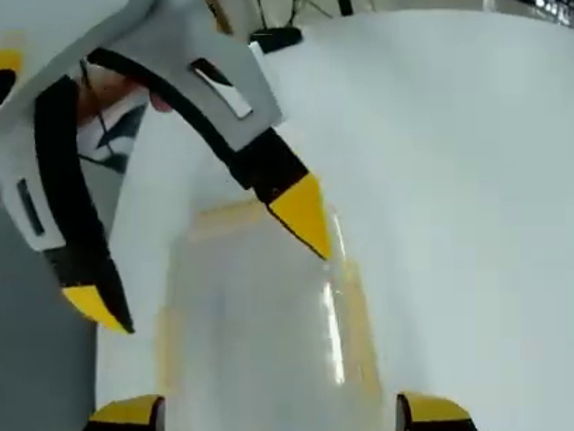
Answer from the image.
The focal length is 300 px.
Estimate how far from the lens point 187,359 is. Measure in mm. 210 mm
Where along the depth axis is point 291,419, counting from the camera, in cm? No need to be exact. 17 cm
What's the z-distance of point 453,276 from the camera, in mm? 196 mm
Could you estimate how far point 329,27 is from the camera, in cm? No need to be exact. 47 cm
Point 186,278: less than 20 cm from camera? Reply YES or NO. NO
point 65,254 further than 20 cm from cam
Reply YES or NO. NO
